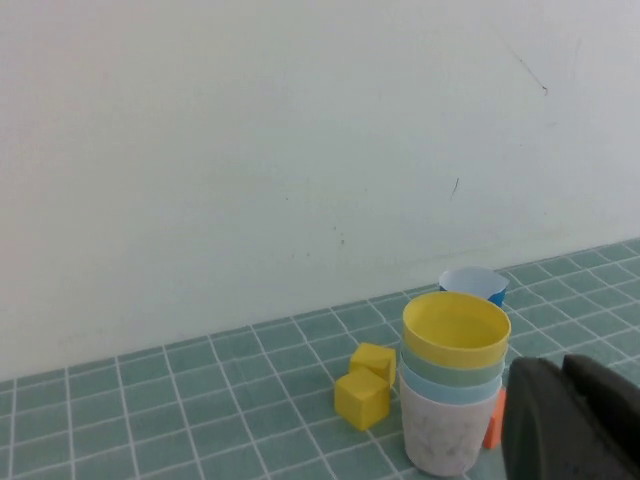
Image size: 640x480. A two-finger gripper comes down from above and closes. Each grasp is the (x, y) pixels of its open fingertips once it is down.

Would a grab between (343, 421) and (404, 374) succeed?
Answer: Yes

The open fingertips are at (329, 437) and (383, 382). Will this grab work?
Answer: No

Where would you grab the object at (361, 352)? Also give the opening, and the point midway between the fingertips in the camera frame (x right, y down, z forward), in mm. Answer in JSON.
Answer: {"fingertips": [[339, 417], [402, 373]], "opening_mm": 89, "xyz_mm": [48, 138, 568]}

